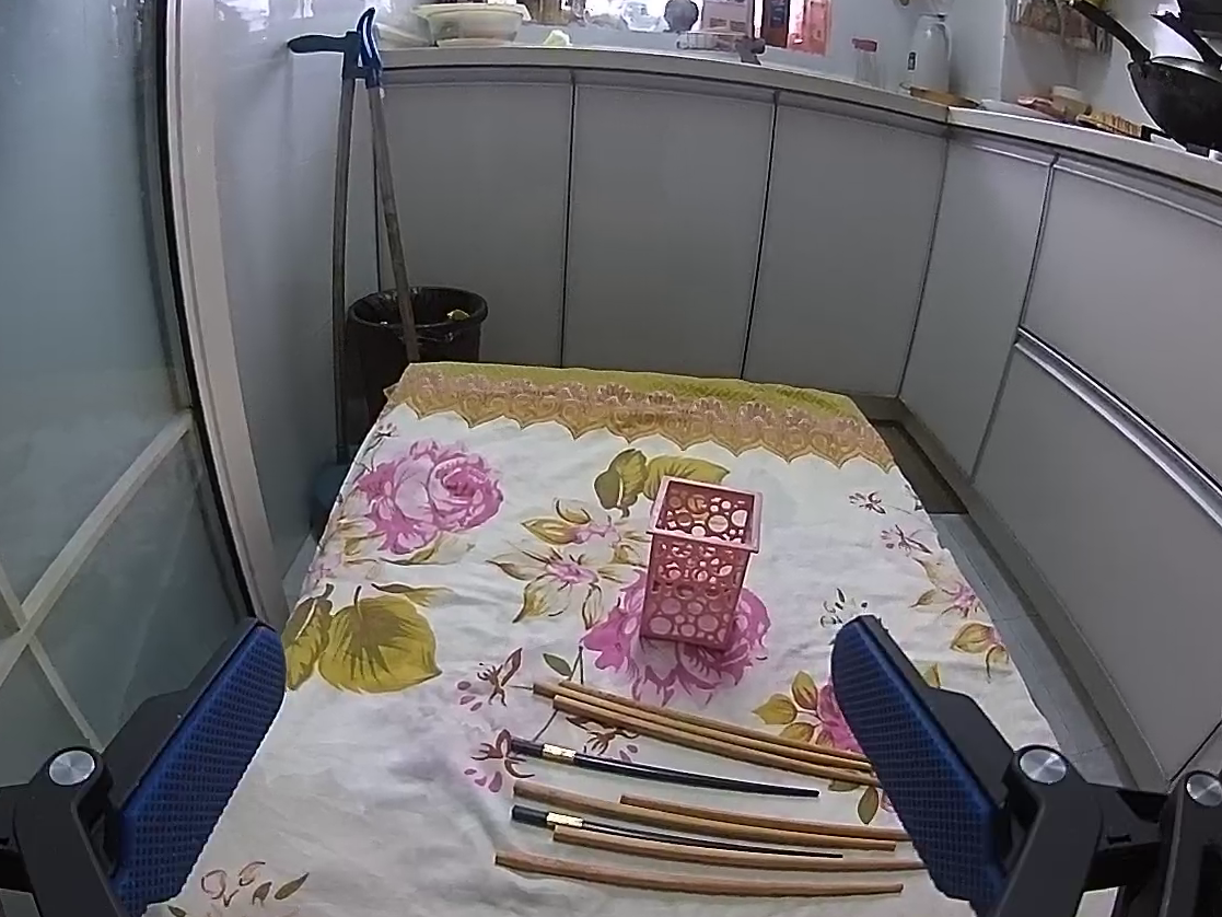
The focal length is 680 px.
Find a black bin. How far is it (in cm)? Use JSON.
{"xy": [376, 337], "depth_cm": 111.4}
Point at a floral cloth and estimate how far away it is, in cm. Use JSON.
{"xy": [346, 906], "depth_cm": 26.0}
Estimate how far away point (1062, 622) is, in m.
0.818
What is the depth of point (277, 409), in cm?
92.9
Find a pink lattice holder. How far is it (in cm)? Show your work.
Position in the image: (681, 600)
Edges: (684, 642), (713, 485)
Span in pixels = √((713 − 684)² + (642 − 485)²) = 160 px
Actual span ≈ 11.5 cm
Depth = focal length × actual span / span in pixels = 680 × 11.5 / 160 = 48.9 cm
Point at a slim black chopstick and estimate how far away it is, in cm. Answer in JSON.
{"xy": [522, 747], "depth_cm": 36.9}
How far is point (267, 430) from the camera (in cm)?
90.1
